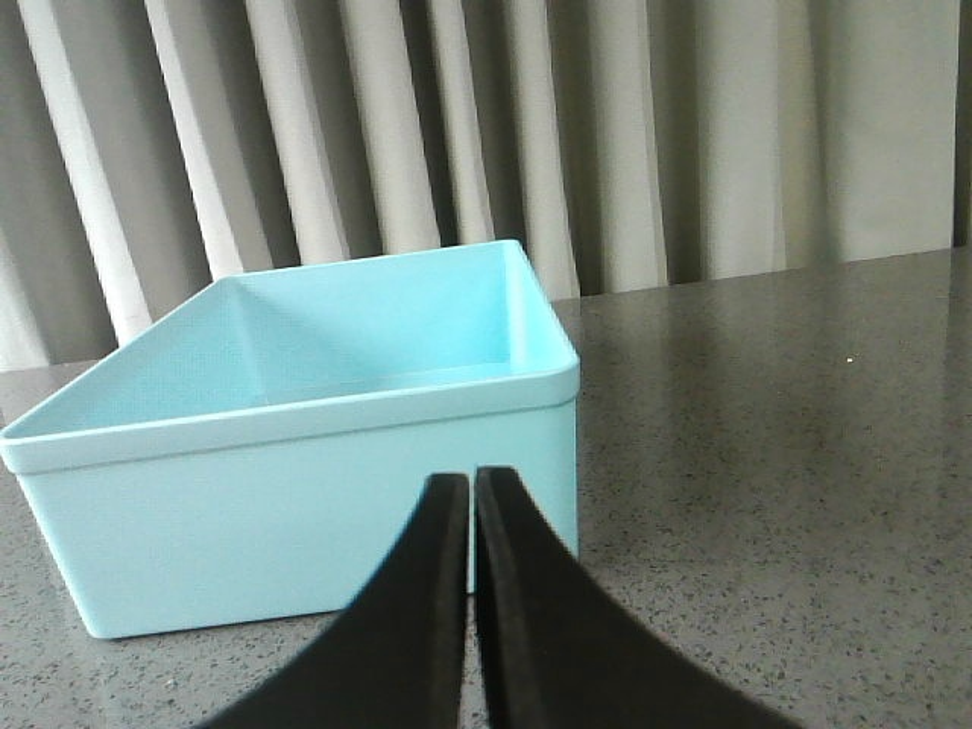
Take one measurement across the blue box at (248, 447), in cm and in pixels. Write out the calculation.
Real size ~ 22.2 cm
Endpoints: (17, 477), (576, 405)
Size in the image = sqrt((576 - 17)**2 + (477 - 405)**2) = 564 px
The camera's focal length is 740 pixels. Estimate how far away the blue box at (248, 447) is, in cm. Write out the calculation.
Distance = focal length * real size / size in the image = 740 * 22.2 / 564 = 29.1 cm
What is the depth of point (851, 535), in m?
0.34
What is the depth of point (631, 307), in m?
0.73
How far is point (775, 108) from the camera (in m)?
0.72
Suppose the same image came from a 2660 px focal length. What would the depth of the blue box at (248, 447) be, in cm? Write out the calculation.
Distance = focal length * real size / size in the image = 2660 * 22.2 / 564 = 104.7 cm
